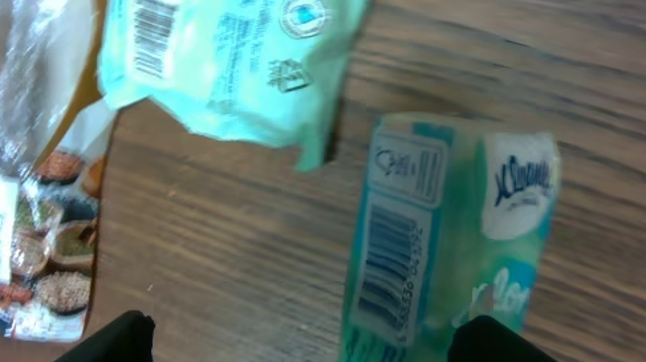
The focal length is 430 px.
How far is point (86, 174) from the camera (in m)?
0.152
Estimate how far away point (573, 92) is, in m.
0.120
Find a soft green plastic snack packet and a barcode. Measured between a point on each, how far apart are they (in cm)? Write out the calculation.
Soft green plastic snack packet: at (234, 20), depth ≈ 11.7 cm
Barcode: at (154, 12), depth ≈ 12.4 cm
Gap across the image ≈ 2.5 cm
Depth gap = 12.4 − 11.7 = 0.7 cm
Distance = √(gap across the image² + depth gap²) = √(2.5² + 0.7²) = 2.6 cm
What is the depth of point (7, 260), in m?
0.147
